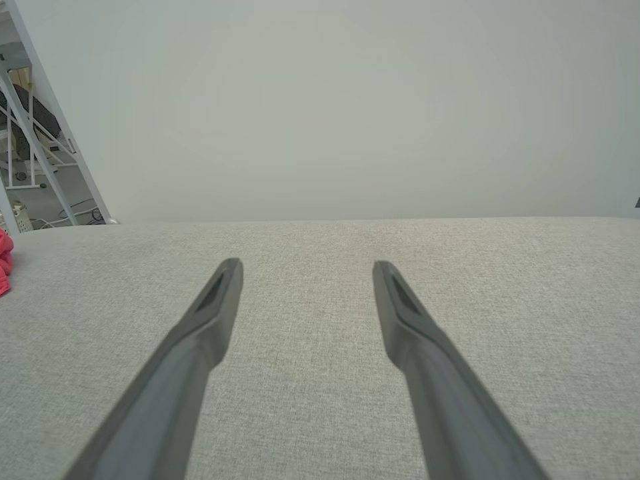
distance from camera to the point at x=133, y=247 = 42.7 centimetres
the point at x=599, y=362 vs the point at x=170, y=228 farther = the point at x=170, y=228
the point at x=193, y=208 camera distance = 76.1 centimetres
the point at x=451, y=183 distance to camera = 62.9 centimetres
